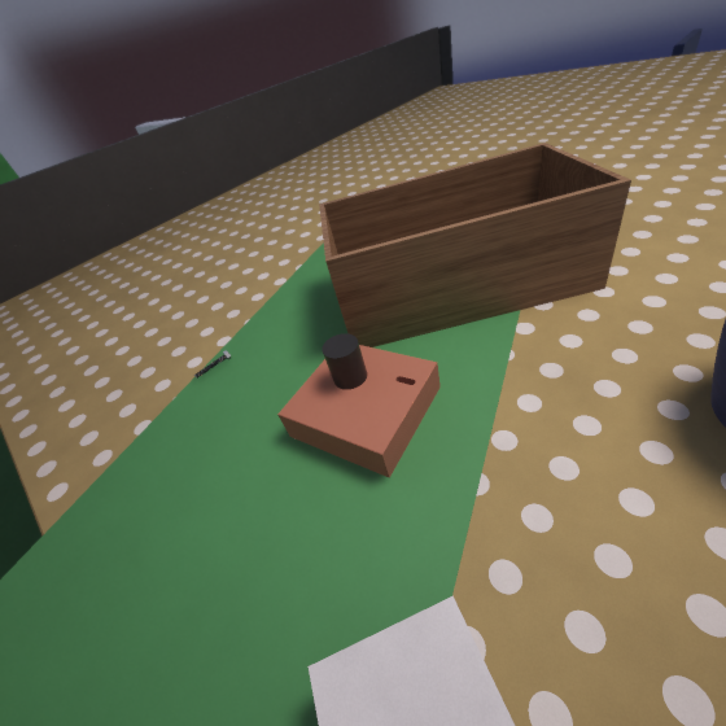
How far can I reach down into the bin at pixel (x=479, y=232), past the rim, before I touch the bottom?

8.4 centimetres.

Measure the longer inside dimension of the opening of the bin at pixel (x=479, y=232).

21.0 centimetres.

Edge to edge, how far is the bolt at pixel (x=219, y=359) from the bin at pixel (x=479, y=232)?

11.6 centimetres.

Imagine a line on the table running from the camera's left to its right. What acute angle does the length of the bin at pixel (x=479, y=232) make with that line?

7°.

